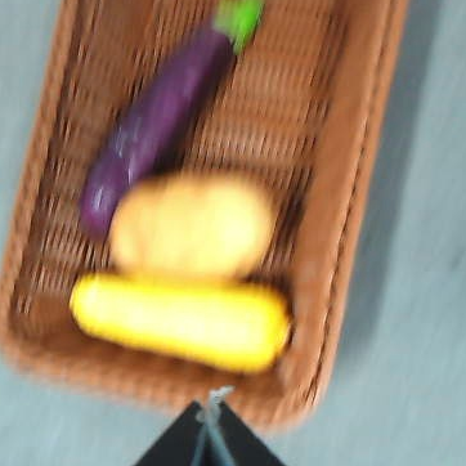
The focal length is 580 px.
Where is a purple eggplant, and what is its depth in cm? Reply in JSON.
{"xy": [160, 115], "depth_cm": 33.9}
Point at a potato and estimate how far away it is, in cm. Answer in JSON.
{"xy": [183, 225], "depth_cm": 30.9}
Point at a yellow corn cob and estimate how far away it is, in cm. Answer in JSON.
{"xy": [225, 327], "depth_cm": 31.9}
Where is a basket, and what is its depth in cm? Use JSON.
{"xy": [291, 121], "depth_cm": 37.1}
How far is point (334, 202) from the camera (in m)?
0.31
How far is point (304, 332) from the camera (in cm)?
31.5
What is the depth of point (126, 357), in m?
0.34
